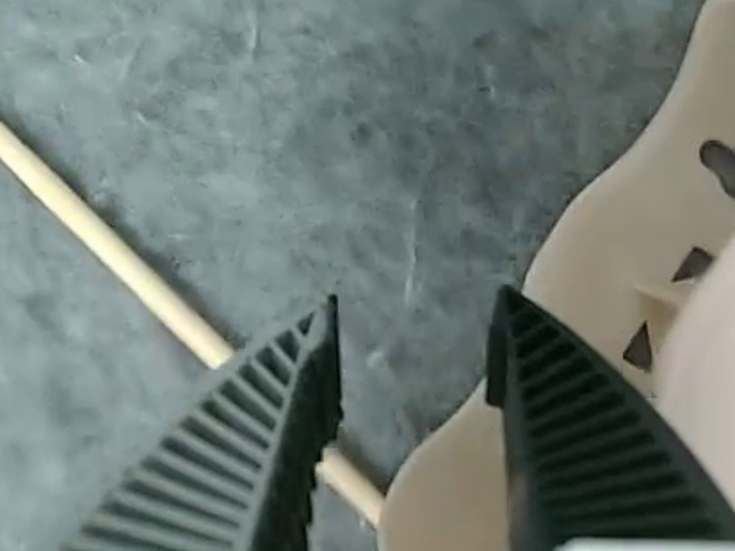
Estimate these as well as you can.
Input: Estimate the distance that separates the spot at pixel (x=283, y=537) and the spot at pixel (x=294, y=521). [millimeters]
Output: 6 mm
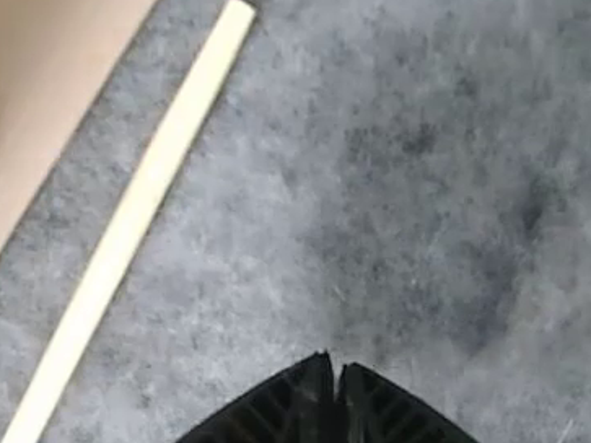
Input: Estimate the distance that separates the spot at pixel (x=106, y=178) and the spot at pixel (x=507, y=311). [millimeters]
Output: 71 mm
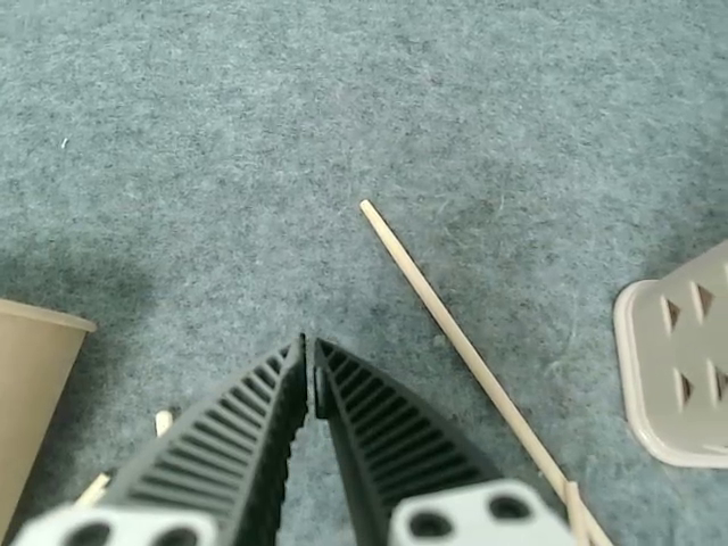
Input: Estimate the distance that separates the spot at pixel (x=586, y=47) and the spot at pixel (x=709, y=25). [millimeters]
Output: 64 mm
